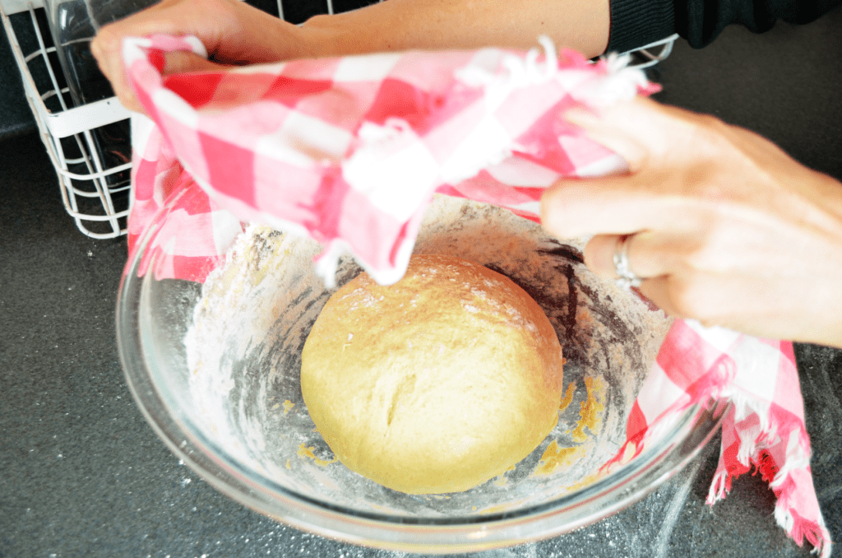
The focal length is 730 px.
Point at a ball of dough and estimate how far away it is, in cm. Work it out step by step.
Position in the image: (432, 377)
Endpoints: (302, 384), (559, 367)
Span in the image = √((559 − 302)² + (384 − 367)²) = 258 px
True span ≈ 13.4 cm
Distance = focal length × true span ÷ span in the image = 730 × 13.4 ÷ 258 = 37.9 cm
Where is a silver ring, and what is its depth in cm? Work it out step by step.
Position in the image: (624, 265)
Endpoints: (622, 239), (628, 287)
Span in the image = √((628 − 622)² + (287 − 239)²) = 48 px
True span ≈ 1.8 cm
Distance = focal length × true span ÷ span in the image = 730 × 1.8 ÷ 48 = 27.4 cm
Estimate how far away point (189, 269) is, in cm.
37.9
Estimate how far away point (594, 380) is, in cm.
41.7
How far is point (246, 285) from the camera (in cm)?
41.0
